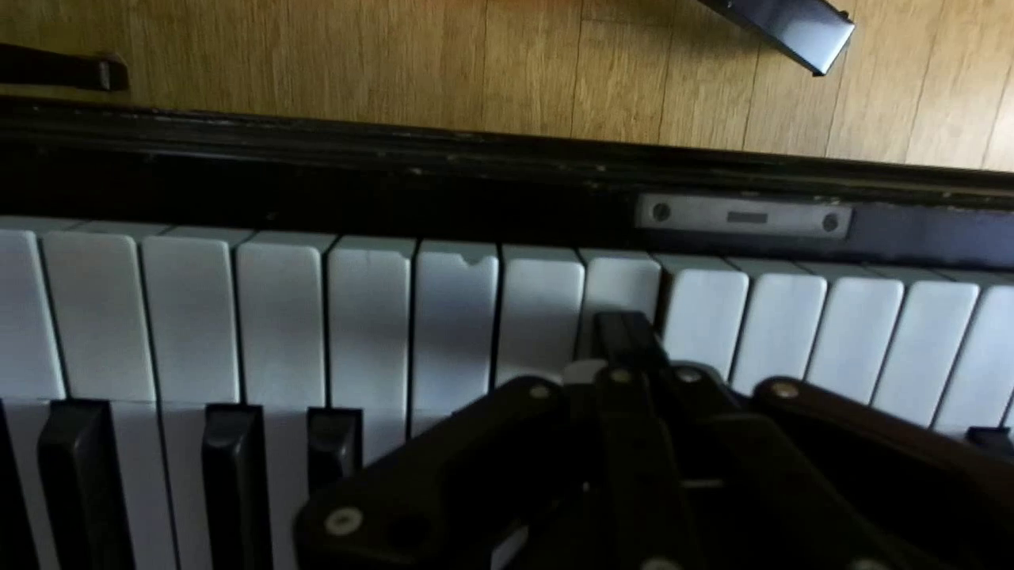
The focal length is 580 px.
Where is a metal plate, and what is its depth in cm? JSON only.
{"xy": [744, 218], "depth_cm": 18.0}
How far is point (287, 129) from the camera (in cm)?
19.5
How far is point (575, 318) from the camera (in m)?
0.165
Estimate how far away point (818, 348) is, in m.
0.174
